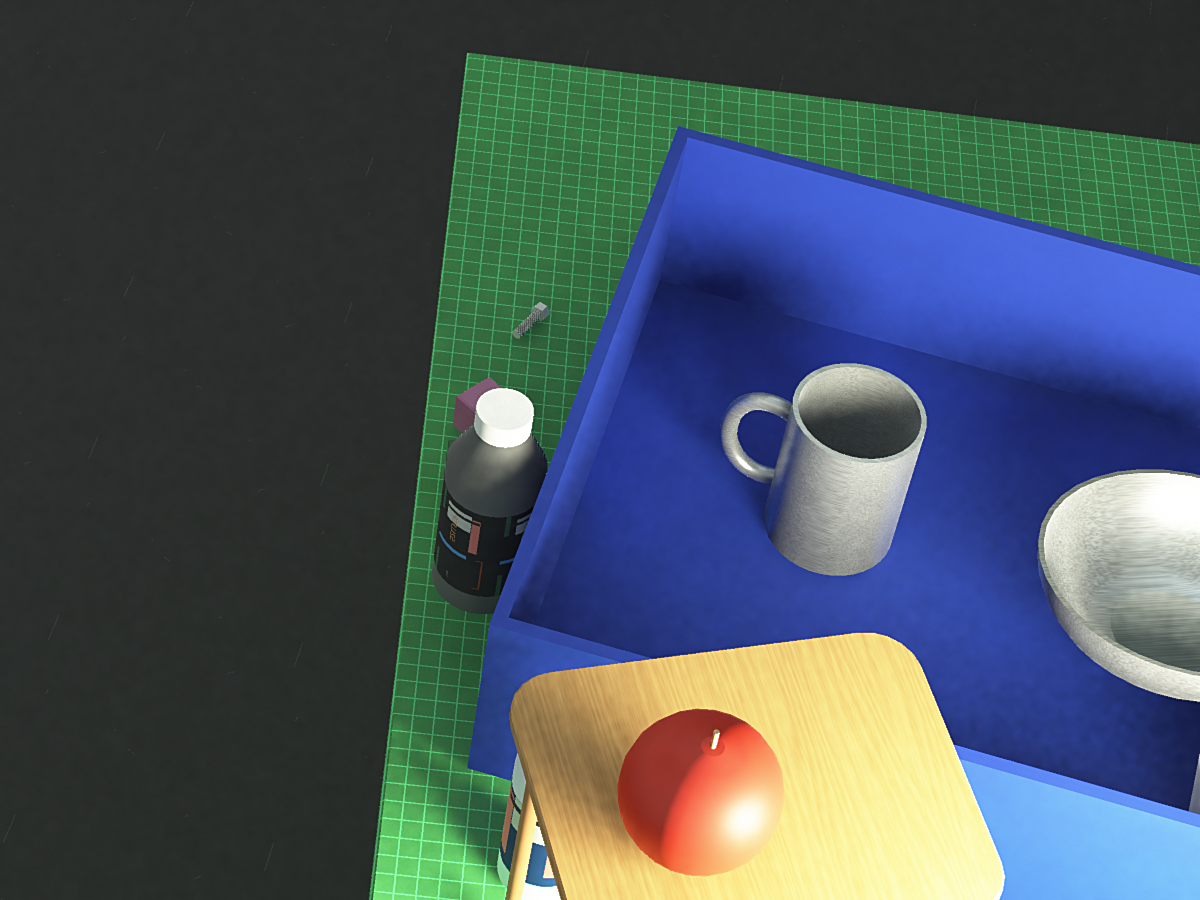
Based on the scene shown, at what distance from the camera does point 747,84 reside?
3.226 m

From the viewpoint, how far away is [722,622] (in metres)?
1.610

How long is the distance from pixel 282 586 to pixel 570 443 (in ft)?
3.855

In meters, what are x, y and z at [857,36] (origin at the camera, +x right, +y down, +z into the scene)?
(0.293, -0.470, 3.307)

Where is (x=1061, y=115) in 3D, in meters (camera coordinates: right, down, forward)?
(0.517, -0.374, 3.258)

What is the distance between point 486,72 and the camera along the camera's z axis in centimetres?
190.4

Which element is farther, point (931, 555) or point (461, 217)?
point (461, 217)

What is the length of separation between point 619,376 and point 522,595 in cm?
24.7

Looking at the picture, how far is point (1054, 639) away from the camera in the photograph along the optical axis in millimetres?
1632

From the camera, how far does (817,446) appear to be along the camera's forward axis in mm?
1579

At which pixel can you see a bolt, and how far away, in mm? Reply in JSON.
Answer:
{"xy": [532, 319], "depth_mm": 1745}

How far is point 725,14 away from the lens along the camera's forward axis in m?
3.304

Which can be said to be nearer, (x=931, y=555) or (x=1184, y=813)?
(x=1184, y=813)

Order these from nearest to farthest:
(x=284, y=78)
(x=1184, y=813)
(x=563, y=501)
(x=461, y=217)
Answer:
(x=1184, y=813) < (x=563, y=501) < (x=461, y=217) < (x=284, y=78)

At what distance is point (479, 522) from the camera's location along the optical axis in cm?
154.2

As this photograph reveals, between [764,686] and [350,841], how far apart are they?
1.208 meters

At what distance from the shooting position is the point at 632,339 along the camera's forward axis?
171.2 cm

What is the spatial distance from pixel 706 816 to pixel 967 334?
2.012 feet
